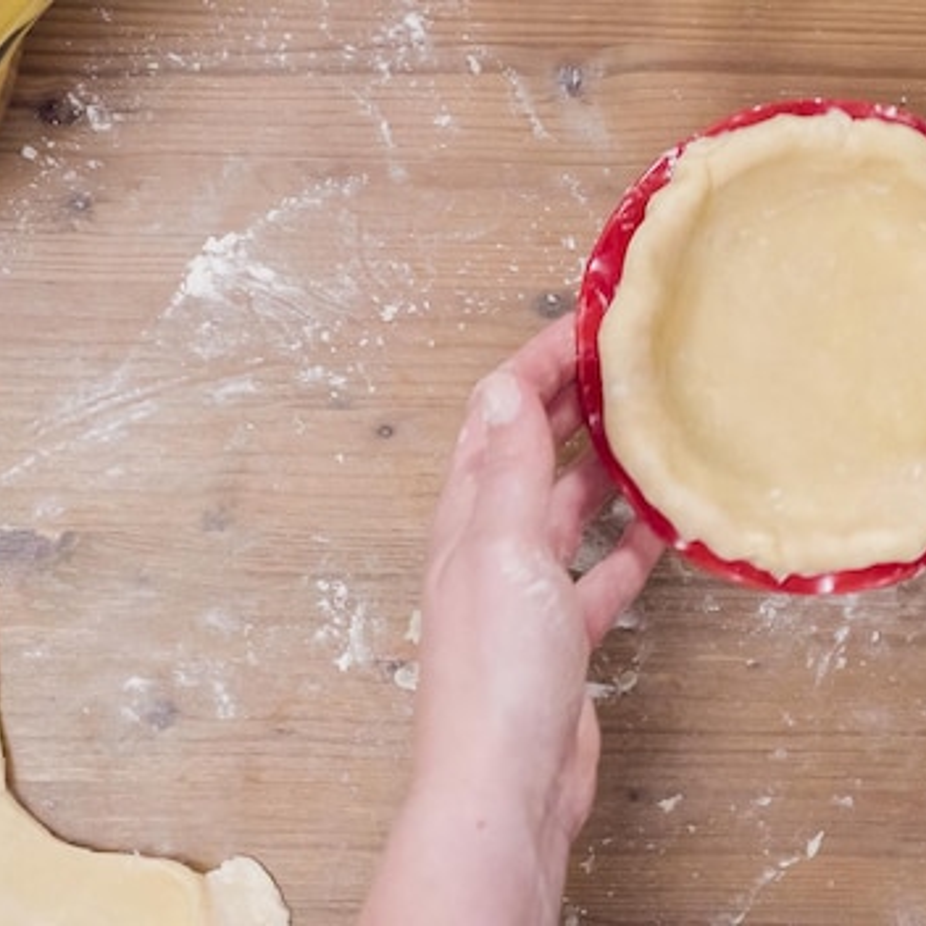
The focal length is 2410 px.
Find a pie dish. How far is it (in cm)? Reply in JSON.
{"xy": [819, 343], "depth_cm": 86.2}
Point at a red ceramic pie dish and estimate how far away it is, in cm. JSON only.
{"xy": [593, 369], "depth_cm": 84.1}
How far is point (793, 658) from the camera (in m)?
0.90
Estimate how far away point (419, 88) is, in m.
0.90
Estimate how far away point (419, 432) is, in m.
0.90
